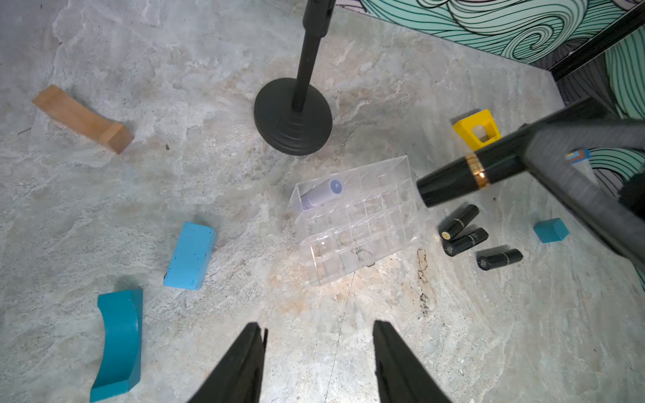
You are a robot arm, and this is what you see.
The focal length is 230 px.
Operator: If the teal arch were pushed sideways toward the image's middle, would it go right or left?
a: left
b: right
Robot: b: right
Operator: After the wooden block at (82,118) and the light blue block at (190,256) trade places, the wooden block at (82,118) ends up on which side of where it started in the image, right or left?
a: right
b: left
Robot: a: right
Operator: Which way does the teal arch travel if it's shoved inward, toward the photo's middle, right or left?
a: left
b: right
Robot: b: right
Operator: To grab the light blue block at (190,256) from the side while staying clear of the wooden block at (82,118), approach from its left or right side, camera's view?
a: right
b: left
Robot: a: right
